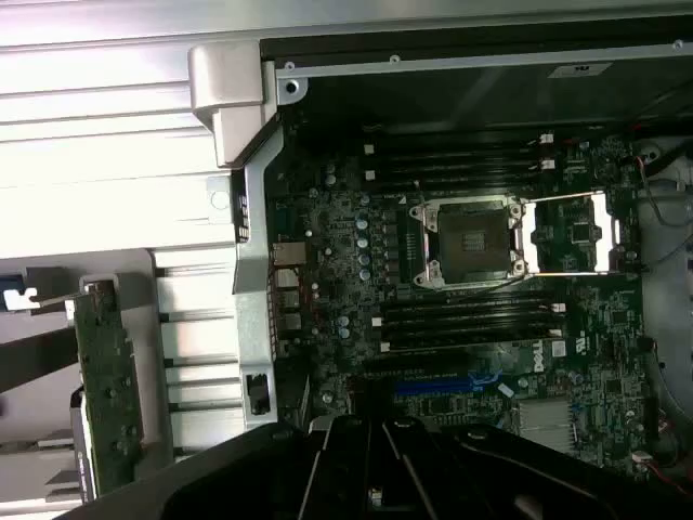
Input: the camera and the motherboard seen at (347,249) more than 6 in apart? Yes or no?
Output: Yes
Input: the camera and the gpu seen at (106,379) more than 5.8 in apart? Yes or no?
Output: Yes
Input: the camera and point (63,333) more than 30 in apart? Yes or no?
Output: No
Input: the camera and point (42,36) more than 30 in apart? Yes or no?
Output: No
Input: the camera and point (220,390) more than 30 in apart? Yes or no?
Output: No
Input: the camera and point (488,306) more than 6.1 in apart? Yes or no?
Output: Yes
